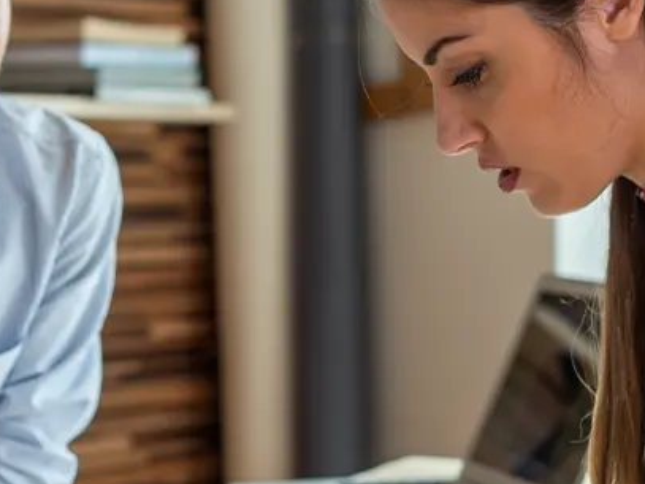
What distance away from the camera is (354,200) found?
143 inches

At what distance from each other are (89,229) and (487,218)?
1.53m

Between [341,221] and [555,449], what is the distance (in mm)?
1525

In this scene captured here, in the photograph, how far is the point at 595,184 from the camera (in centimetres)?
147

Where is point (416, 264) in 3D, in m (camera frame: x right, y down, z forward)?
(0.18, 0.04, 3.69)

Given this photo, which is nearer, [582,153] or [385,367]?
[582,153]

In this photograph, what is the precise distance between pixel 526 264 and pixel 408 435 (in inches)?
19.0

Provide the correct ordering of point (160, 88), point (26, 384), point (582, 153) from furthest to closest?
1. point (160, 88)
2. point (26, 384)
3. point (582, 153)

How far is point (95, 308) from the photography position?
2.12 m

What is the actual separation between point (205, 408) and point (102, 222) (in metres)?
1.78

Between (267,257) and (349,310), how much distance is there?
20 cm

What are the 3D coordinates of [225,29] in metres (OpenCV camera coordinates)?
(-0.19, -0.42, 3.74)

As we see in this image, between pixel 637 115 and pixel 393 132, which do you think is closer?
pixel 637 115

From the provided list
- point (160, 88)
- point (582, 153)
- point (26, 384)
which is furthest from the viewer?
point (160, 88)

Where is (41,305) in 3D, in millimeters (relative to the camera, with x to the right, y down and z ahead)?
(-308, 70, 2061)

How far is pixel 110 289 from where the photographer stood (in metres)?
2.15

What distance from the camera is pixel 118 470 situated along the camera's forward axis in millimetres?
3676

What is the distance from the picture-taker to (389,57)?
12.0 feet

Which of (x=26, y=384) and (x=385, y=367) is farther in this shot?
(x=385, y=367)

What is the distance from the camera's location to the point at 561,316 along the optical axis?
2273 millimetres

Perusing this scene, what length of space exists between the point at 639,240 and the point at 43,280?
2.29 feet

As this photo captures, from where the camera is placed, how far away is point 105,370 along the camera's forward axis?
3644mm

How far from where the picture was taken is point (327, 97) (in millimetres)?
3592
